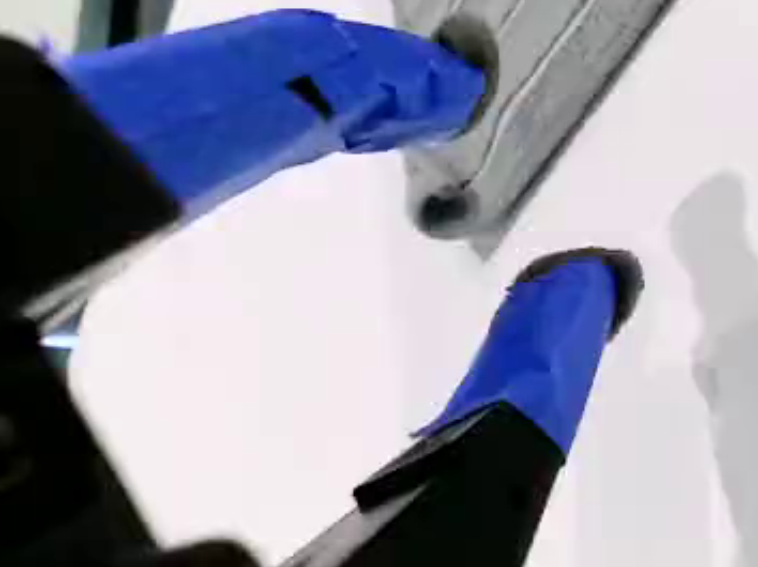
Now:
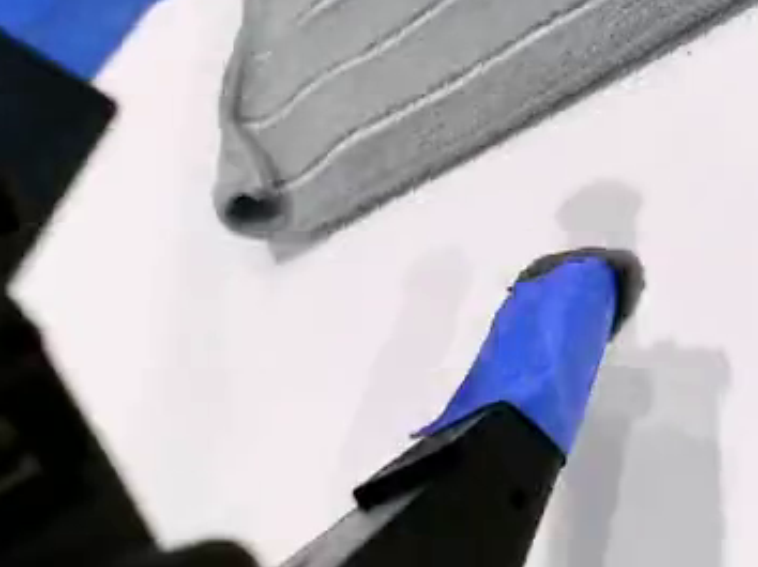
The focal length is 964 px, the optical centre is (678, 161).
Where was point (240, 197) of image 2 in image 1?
[429, 200]
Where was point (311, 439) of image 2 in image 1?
hidden
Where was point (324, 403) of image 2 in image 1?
hidden
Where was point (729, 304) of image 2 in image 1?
out of view
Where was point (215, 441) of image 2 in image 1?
hidden
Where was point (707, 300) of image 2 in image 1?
out of view
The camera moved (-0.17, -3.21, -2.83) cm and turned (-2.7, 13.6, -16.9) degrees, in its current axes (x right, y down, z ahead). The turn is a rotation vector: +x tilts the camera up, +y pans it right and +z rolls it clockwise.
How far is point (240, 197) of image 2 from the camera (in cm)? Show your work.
Same point in image 1: (429, 200)
Lens distortion: small
With the camera's turn undone = (429, 200) rotated by (2.7, -13.6, 16.9) degrees = (173, 39)
Shift in y = 39 - 197 = -158 px
Pixels from centre = 39 - 161 = -122 px
Depth = (focal length * move down - pixels from centre * move ahead) / shift = (964 * (-3.21) - (-122) * (-2.83)) / (-158) = (-3094.44 - 345.26) / (-158) = -3439.7 / (-158) = 21.8 cm
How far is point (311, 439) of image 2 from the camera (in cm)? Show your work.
Same point in image 1: hidden, so can't triangulate
Estimated depth ≈ 20.0 cm
